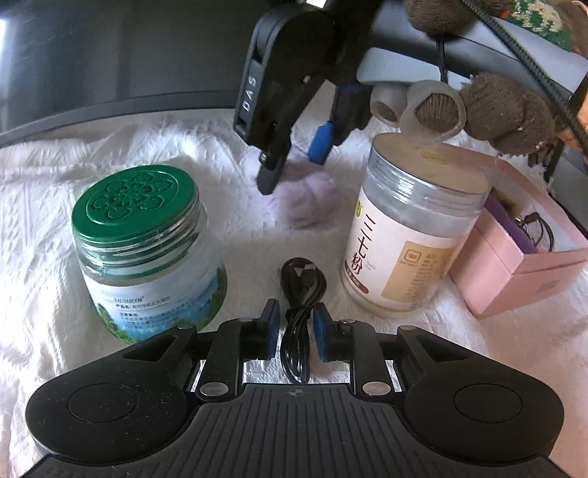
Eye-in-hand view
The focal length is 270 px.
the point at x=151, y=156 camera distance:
0.262 m
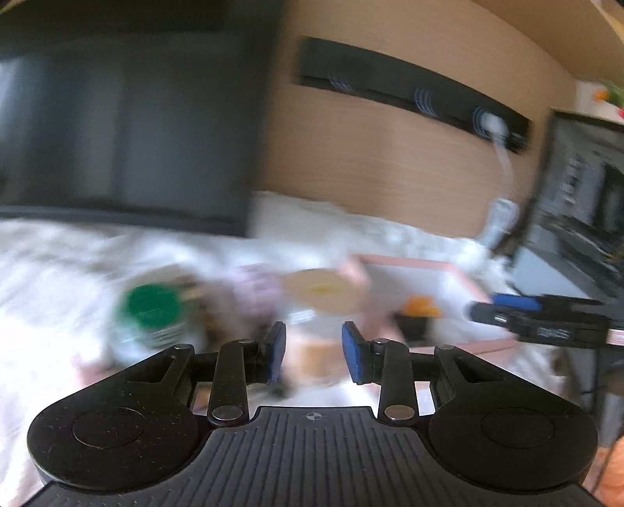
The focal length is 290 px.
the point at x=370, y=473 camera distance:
0.041 m
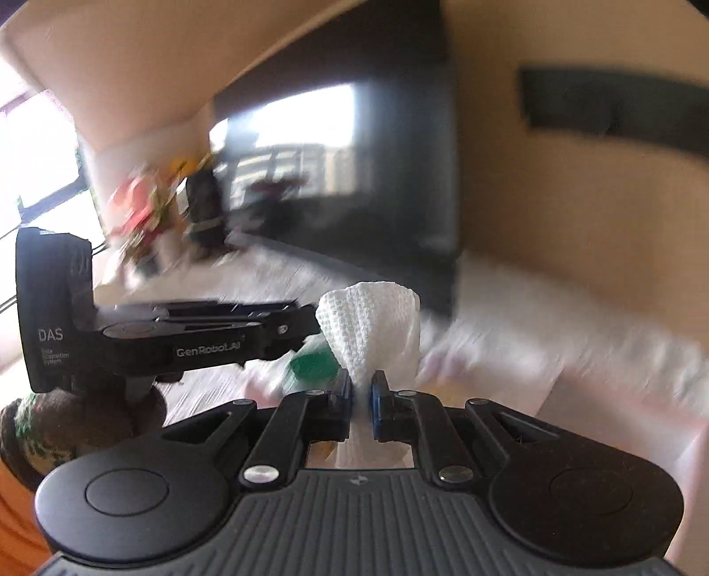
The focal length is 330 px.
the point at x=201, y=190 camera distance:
0.891 m
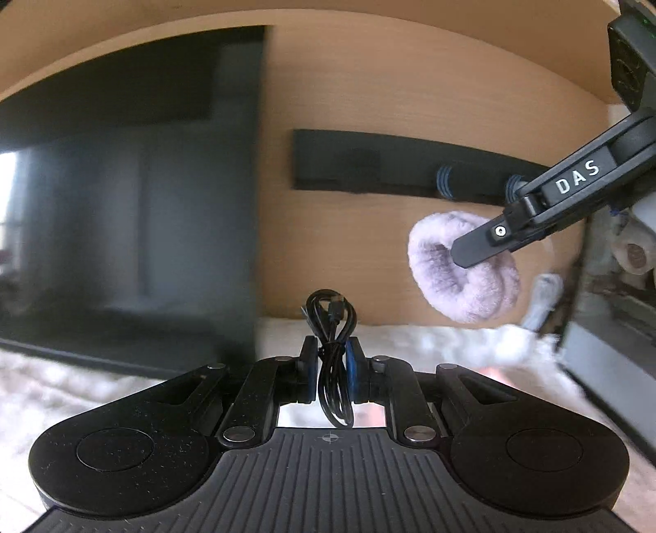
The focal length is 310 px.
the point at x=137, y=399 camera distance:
0.064 m
